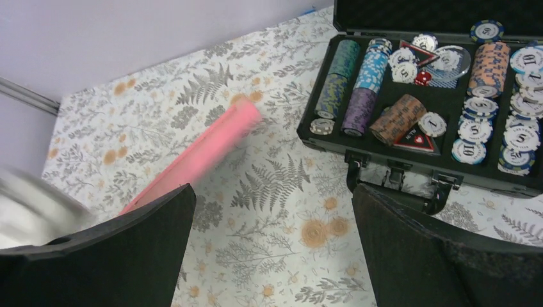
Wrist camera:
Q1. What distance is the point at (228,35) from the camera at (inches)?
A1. The point at (228,35) sits about 26.0 inches away.

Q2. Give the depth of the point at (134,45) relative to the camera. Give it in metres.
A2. Maybe 0.668 metres.

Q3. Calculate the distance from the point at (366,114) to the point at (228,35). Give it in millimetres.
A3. Around 416 millimetres, point to point.

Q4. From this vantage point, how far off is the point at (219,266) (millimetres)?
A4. I'd estimate 486 millimetres.

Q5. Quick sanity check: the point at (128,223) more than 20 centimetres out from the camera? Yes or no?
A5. no

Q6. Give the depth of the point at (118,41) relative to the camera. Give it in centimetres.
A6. Roughly 65.3 centimetres from the viewpoint.

